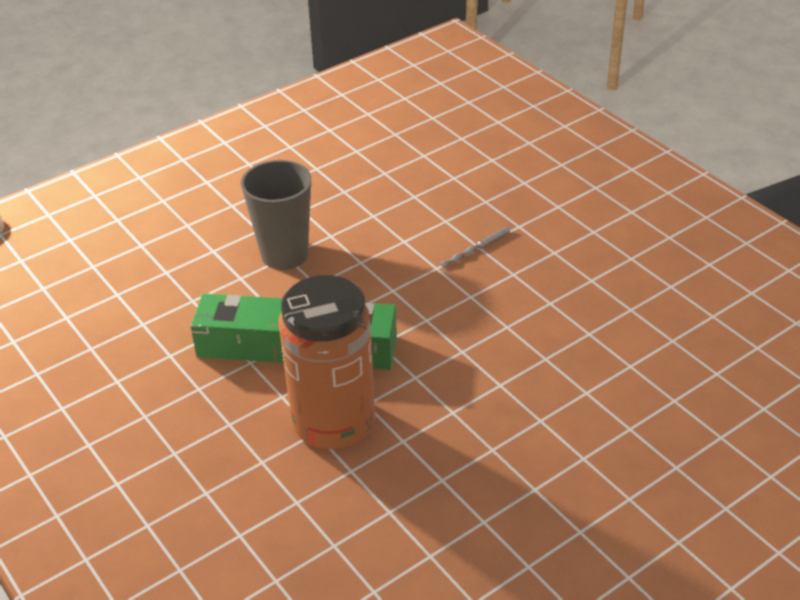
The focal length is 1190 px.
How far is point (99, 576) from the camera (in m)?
0.965
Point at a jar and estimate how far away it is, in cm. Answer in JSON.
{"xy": [328, 361], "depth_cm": 98.0}
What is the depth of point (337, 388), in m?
1.002
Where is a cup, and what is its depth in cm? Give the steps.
Position in the image: (281, 216)
Edges: (276, 160), (276, 269)
Span in pixels = 269 - 160 = 109 px
True span ≈ 11.2 cm
Distance from the camera = focal length * true span / span in pixels = 1190 * 11.2 / 109 = 122.3 cm
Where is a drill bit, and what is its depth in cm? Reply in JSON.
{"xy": [479, 245], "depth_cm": 125.6}
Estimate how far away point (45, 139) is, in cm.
298.1
